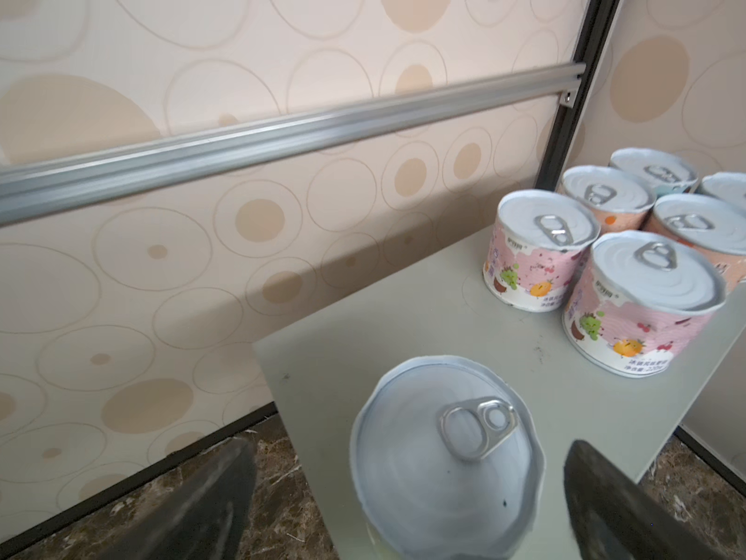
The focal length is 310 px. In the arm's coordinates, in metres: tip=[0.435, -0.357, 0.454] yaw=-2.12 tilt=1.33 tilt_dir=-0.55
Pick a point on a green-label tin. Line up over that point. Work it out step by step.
Green-label tin: at (450, 490)
Where the gripper would land: (405, 494)
Offset right in the picture ≈ 0.016 m
Offset up in the picture ≈ 0.002 m
Picture right, in the arm's axes = (cos(yaw), sin(yaw)) = (cos(-2.12), sin(-2.12)) = (-0.522, -0.853)
Picture up, in the arm's axes = (-sin(yaw), cos(yaw)) = (0.853, -0.522)
Move = offset right · picture right + offset up · picture up = 0.016 · (-0.522, -0.853) + 0.002 · (0.853, -0.522) = (-0.007, -0.015) m
Target = tip + move = (0.435, -0.357) + (-0.007, -0.015) = (0.428, -0.372) m
Distance to move = √((-0.007)² + (-0.015)²) = 0.017 m
Lined up before moving (within 0.02 m)? 0.017 < 0.02, so yes
